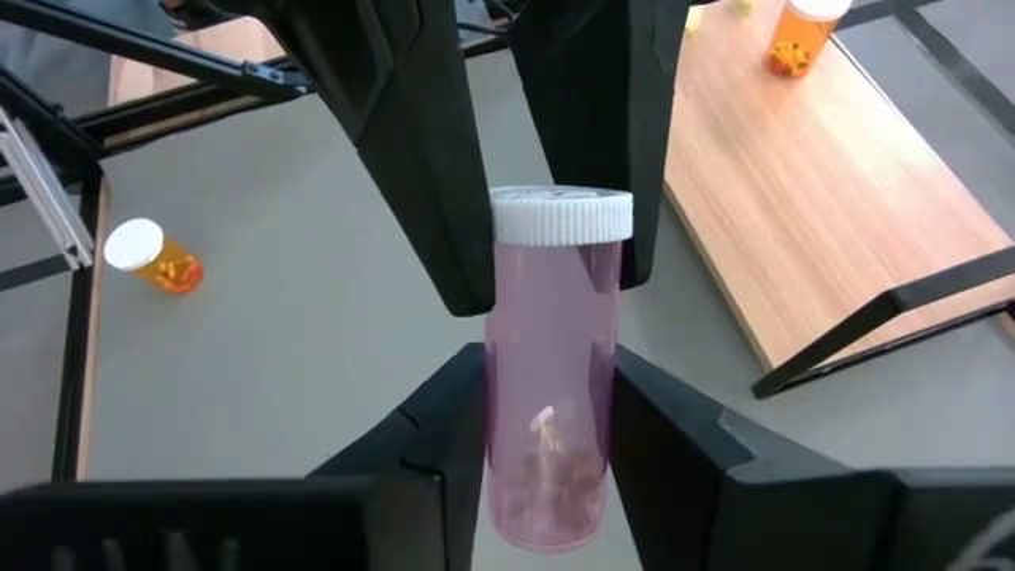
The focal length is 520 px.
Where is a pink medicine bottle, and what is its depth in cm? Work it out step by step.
Location: (546, 381)
Endpoints: (485, 365), (612, 372)
Span in the image = √((612 - 485)² + (372 - 365)²) = 127 px
Physical span ≈ 2.2 cm
Depth = focal length · physical span / span in the image = 520 · 2.2 / 127 = 9.0 cm
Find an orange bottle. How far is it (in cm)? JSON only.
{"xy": [801, 32], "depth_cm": 39.9}
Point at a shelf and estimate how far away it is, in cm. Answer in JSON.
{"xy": [825, 222], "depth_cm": 37.7}
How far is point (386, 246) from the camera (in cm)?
46.2
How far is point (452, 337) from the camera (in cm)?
41.9
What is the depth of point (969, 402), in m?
0.36
